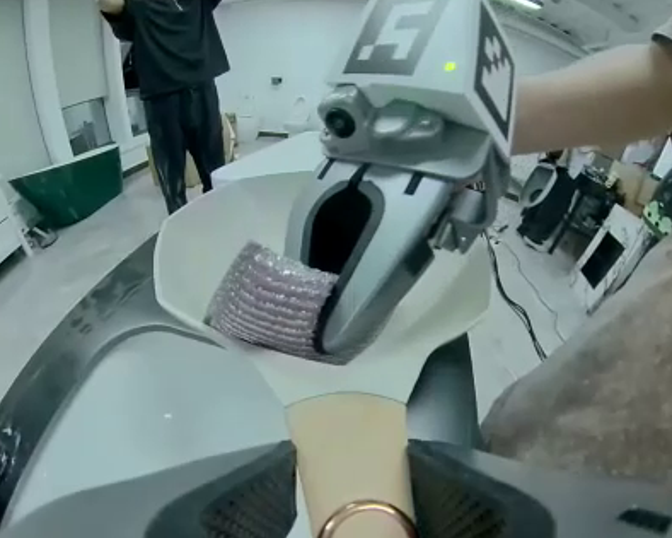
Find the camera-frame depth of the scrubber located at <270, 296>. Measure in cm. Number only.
10.7
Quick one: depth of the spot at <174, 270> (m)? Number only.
0.199
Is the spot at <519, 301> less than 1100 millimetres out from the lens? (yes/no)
no
